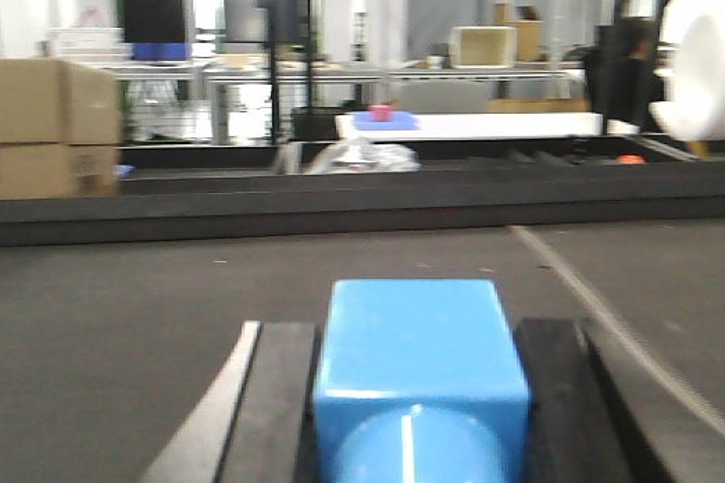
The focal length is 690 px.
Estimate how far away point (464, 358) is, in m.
0.094
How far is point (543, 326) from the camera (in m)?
0.108
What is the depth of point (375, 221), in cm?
113.8
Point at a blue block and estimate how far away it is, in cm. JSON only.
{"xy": [422, 393], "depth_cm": 8.7}
